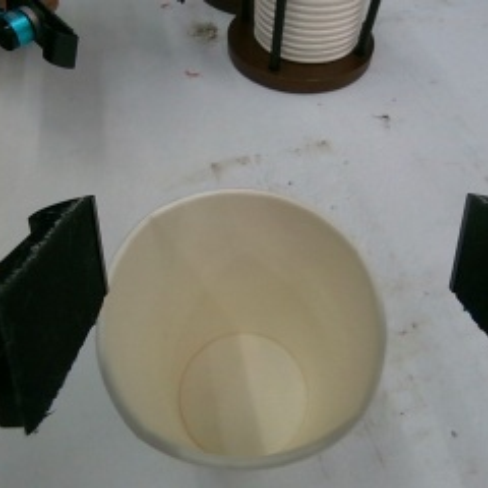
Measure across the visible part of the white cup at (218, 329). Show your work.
Real size: about 6.8 cm
Opposite edges: (100, 329), (385, 329)
Size in pixels = 385 - 100 = 285 px
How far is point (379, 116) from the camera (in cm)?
28.9
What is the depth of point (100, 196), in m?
0.248
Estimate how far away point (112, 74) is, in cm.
31.0
